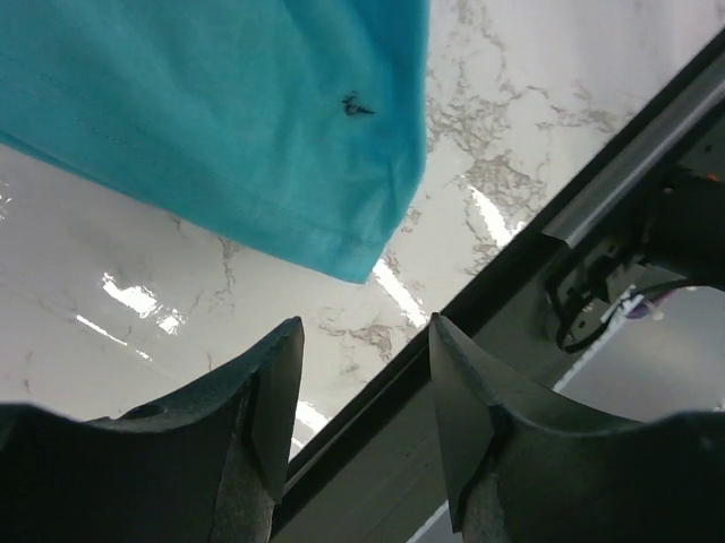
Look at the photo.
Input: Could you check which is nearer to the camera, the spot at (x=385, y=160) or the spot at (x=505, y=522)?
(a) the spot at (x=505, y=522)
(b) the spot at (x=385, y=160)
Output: a
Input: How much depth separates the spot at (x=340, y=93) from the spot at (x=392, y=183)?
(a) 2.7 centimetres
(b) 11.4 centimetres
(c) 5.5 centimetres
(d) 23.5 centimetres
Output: a
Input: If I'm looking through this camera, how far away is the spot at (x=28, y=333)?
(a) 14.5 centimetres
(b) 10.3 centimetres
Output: a
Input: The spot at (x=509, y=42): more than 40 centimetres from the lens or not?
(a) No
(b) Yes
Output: a
